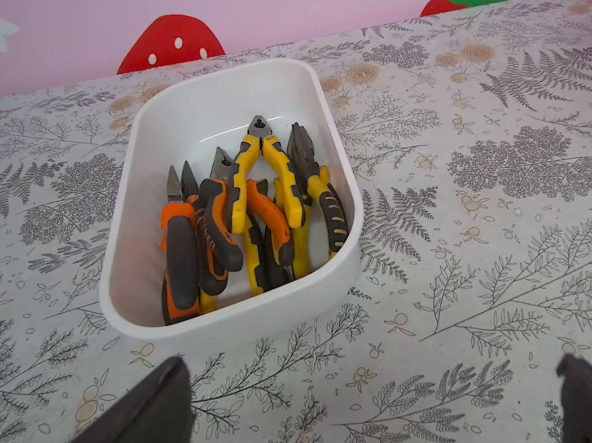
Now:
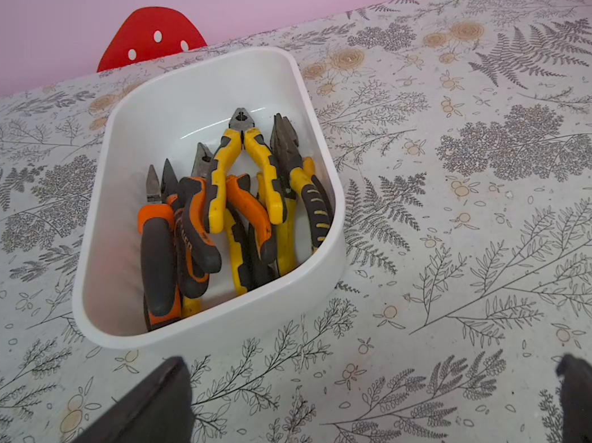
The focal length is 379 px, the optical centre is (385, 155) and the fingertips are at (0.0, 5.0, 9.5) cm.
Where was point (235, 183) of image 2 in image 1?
[254, 187]
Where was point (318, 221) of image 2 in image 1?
[336, 227]
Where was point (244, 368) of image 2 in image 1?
[257, 367]
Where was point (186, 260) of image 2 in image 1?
[208, 257]
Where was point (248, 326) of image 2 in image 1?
[262, 325]
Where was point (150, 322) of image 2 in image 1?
[170, 316]
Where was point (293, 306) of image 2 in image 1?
[306, 308]
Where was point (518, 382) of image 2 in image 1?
[525, 392]
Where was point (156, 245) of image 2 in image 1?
[181, 242]
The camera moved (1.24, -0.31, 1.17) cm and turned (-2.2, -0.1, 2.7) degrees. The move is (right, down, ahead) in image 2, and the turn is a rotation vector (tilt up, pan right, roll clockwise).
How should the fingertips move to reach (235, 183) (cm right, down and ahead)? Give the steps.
Match in image 1: (254, 187)
Lens distortion: small
Corrected for the turn = (254, 187) rotated by (2.2, 0.1, -2.7) degrees = (256, 178)
Disparity in x = 256 - 235 = 21 px
Pixels from centre = 256 - 385 = -129 px
Depth = (focal length × move right - pixels from centre × move ahead) / disparity = (379 × 1.24 - (-129) × 1.17) / 21 = (469.96 - (-150.93)) / 21 = 620.89 / 21 = 29.6 cm
Right of the camera ≈ -11.7 cm
Down from the camera ≈ 2.0 cm
From the fingertips = (right, down, depth) - fingertips = (-11.7, 2.0, 29.6) - (0.0, 5.0, 9.5) = (-11.7, -3.0, 20.1) cm
Is that point where the fingertips would close? no
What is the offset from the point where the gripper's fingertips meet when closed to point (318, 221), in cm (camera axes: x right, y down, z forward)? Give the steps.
Match in image 1: (336, 227)
Lens distortion: small
Corrected for the turn = (336, 227) rotated by (2.2, 0.1, -2.7) degrees = (340, 214)
Disparity in x = 340 - 318 = 22 px
Pixels from centre = 340 - 385 = -45 px
Depth = (focal length × move right - pixels from centre × move ahead) / disparity = (379 × 1.24 - (-45) × 1.17) / 22 = (469.96 - (-52.65)) / 22 = 522.61 / 22 = 23.8 cm
Right of the camera ≈ -4.2 cm
Down from the camera ≈ 3.8 cm
From the fingertips = (right, down, depth) - fingertips = (-4.2, 3.8, 23.8) - (0.0, 5.0, 9.5) = (-4.2, -1.2, 14.3) cm
Is that point where the fingertips would close? no
